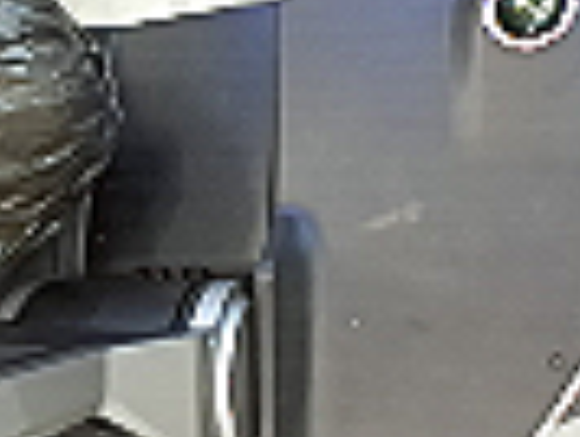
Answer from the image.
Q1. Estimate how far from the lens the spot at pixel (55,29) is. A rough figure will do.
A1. The depth is 35 centimeters.

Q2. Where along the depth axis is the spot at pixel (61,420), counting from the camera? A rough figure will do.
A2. About 23 centimeters from the camera.

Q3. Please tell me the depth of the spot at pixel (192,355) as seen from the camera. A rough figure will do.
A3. Its depth is about 31 centimeters.

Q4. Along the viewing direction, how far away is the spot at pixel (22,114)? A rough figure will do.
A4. About 32 centimeters.

